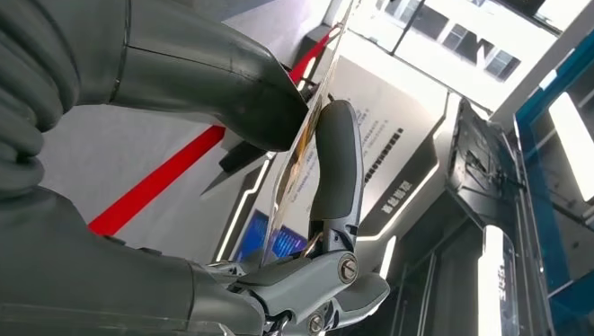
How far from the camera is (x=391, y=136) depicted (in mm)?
5334

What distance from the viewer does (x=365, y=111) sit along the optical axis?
207.99 inches

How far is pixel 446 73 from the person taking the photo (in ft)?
18.540

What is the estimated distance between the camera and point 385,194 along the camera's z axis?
19.245 ft

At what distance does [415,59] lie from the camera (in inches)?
225.64

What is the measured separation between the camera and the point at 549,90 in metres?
3.640

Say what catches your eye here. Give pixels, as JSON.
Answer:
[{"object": "card", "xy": [302, 154]}]

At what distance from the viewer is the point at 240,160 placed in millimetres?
1079
